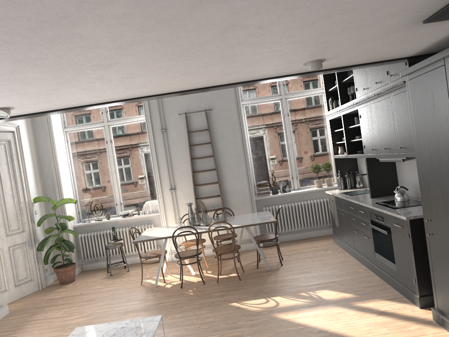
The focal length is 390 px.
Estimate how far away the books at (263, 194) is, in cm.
782.5
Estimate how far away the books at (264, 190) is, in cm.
784.0
